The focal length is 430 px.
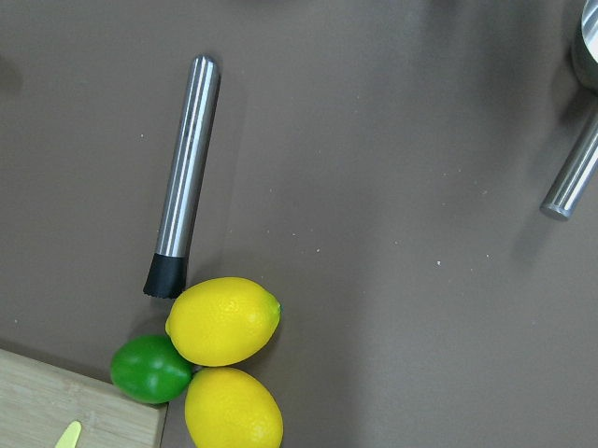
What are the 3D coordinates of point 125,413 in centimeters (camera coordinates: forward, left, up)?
(37.9, 15.3, -16.8)

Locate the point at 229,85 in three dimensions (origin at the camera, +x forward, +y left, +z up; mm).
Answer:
(376, 62, 119)

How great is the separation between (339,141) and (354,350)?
0.570 ft

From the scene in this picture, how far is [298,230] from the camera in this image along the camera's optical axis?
0.365 meters

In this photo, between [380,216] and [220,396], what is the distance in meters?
0.187

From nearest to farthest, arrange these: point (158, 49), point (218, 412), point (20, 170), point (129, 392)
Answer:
1. point (218, 412)
2. point (129, 392)
3. point (158, 49)
4. point (20, 170)

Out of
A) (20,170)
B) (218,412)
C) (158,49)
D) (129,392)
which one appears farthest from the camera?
(20,170)

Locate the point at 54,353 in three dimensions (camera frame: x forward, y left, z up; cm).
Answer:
(40.7, 23.2, -12.3)

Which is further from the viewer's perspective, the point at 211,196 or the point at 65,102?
the point at 65,102

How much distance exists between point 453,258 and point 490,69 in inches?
5.93

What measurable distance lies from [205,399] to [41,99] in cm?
31.6

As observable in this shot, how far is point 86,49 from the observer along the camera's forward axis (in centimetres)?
40.0

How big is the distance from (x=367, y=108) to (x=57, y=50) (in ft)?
0.973

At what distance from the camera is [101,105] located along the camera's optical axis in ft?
1.304

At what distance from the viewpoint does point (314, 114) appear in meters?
0.362

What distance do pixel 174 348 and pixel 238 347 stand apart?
0.065 meters

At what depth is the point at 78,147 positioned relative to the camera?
402mm

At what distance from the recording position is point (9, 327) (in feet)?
1.363

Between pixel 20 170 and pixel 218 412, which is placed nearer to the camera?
pixel 218 412

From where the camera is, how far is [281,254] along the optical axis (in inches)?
14.47

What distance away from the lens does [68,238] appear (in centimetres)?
40.4

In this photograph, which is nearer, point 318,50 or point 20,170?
point 318,50

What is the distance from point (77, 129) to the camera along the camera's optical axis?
0.402 m
